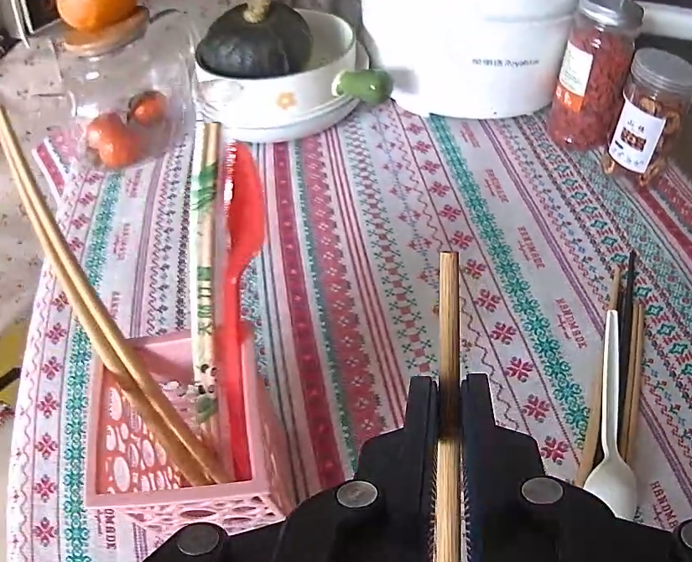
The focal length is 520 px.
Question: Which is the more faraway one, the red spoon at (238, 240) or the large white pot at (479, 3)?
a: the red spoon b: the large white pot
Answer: b

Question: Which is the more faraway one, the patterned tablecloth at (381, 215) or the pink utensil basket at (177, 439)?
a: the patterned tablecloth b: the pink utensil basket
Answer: a

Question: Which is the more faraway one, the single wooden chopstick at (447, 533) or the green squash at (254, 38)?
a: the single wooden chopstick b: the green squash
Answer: b

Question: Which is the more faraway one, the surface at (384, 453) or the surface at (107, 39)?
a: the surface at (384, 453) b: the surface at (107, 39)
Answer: b

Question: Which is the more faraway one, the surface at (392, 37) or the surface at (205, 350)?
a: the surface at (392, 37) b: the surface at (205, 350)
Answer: a

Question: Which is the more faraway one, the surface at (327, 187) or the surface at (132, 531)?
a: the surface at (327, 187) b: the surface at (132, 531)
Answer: a

